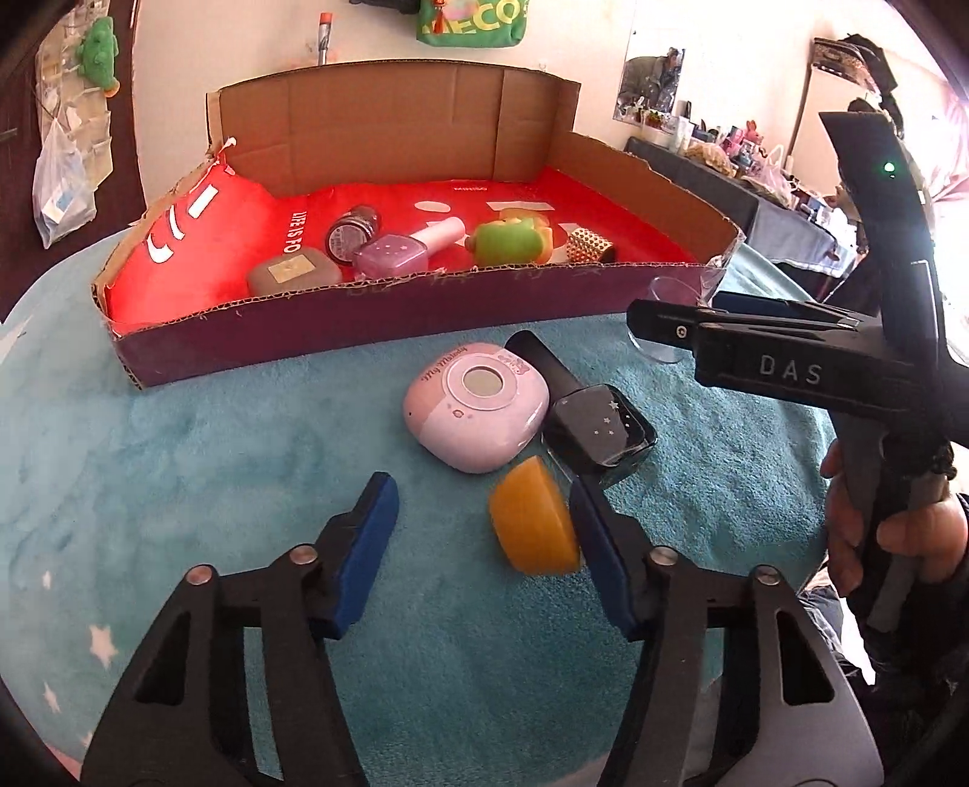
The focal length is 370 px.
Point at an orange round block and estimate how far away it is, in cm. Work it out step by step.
Position in the image: (530, 512)
Edge pixels: (497, 535), (567, 509)
Apparent size = √((567 − 497)² + (535 − 509)²) = 75 px
Actual size ≈ 2.2 cm
Depth = focal length × actual size ÷ apparent size = 370 × 2.2 ÷ 75 = 10.9 cm
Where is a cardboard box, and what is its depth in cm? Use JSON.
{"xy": [492, 121], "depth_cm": 32.2}
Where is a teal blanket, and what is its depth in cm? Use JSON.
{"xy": [472, 671], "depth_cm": 8.3}
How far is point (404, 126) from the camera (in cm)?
30.0
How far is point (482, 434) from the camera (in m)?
0.119
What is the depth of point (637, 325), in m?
0.155
